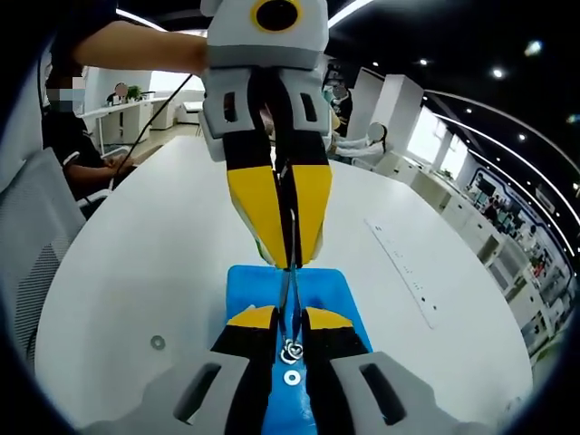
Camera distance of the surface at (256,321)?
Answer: Approximately 8.5 centimeters
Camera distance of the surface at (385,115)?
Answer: Approximately 335.1 centimeters
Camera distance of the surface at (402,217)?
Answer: Approximately 53.3 centimeters
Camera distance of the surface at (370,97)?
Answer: Approximately 362.8 centimeters
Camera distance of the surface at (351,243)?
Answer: Approximately 34.5 centimeters
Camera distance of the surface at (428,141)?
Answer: Approximately 385.4 centimeters
